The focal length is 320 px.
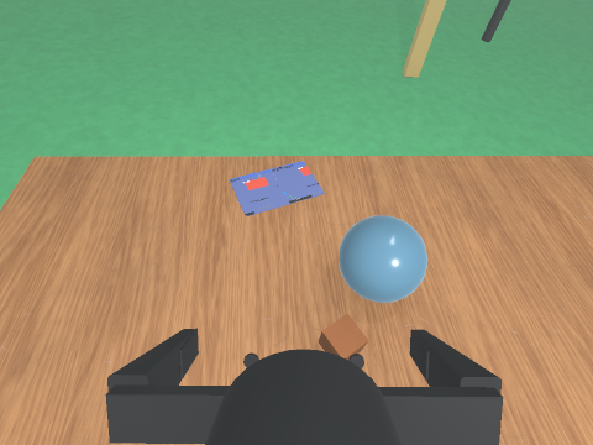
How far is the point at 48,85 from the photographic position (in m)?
1.775

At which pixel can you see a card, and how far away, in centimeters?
[274, 188], 33.1 centimeters

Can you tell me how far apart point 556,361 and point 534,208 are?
16.7 centimetres

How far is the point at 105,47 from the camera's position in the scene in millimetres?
2084

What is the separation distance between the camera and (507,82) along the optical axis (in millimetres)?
2159

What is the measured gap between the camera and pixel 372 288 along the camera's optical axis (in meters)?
0.222

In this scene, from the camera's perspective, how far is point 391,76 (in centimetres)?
210.3

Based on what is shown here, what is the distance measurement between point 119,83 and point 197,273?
2.001m

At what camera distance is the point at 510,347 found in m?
0.242

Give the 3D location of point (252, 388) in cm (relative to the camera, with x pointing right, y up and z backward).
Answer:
(-1.1, -4.4, -8.4)

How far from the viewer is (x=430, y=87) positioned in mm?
2046

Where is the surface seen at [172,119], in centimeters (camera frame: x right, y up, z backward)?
(-63.8, 53.1, -166.1)

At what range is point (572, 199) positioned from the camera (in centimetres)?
35.0

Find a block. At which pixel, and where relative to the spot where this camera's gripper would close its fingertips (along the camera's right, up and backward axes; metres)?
(342,338), offset (0.028, -0.020, -0.058)

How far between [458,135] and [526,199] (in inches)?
62.89

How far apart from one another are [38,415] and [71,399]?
1.8cm

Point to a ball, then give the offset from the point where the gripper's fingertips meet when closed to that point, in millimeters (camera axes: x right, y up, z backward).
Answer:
(382, 258), offset (54, 34, -56)
